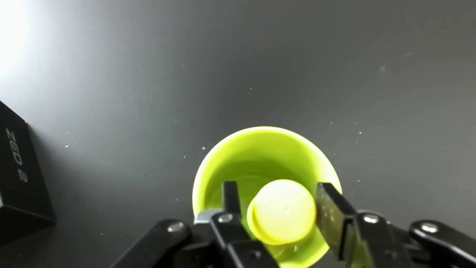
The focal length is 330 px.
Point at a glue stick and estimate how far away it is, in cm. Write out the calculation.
Location: (285, 210)
Endpoints: (281, 179), (281, 245)
Size in pixels = 245 - 179 = 66 px
Physical size ≈ 3.1 cm
Depth = focal length × physical size / size in pixels = 330 × 3.1 / 66 = 15.5 cm
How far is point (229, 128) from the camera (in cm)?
30.1
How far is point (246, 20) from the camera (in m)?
0.334
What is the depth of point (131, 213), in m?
0.278
